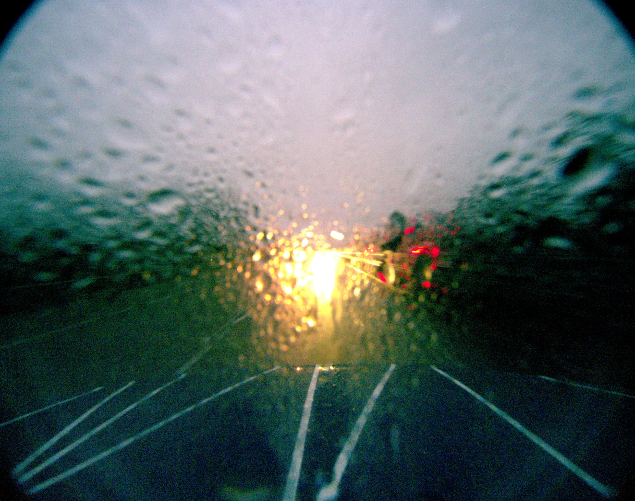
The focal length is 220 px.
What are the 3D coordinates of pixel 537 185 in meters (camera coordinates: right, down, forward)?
(19.81, -6.11, 20.23)

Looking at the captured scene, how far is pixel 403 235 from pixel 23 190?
6259 cm

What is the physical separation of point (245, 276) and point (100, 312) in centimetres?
910

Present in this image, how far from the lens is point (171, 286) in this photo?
1217cm

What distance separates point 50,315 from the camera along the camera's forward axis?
268 inches

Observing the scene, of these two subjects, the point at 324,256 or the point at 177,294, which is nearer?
the point at 177,294

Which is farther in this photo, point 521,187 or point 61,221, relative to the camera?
point 521,187

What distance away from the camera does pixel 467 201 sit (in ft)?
97.1

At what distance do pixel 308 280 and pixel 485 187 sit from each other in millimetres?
34504

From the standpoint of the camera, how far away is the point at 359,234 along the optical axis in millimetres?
24048

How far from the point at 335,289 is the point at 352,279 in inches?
130

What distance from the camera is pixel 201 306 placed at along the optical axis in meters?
7.23

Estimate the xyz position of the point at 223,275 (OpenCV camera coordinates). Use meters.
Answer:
(-7.46, 1.74, 17.53)

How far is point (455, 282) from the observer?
19.1 ft

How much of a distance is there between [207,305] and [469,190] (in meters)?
35.9

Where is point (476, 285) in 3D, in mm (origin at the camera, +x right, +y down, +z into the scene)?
(3608, 749, 5090)

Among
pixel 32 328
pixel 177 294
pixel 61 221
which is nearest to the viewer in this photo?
pixel 32 328

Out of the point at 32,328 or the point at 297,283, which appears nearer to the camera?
the point at 32,328

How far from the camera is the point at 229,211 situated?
2637 centimetres

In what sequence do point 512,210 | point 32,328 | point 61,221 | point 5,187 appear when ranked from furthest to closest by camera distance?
point 512,210 → point 61,221 → point 5,187 → point 32,328

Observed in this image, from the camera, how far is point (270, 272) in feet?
59.1

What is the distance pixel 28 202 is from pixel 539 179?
37.5m

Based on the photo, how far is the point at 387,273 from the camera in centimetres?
1335
